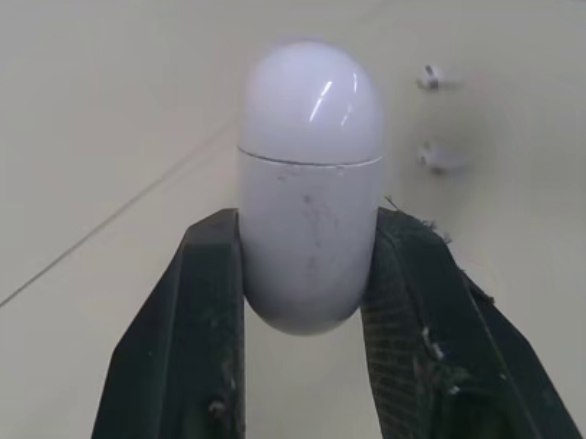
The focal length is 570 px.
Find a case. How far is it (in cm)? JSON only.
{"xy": [309, 180], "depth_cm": 7.5}
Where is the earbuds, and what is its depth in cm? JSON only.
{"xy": [441, 155], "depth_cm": 32.4}
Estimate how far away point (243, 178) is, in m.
0.08
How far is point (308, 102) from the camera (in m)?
0.08
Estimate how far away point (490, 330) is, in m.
0.07
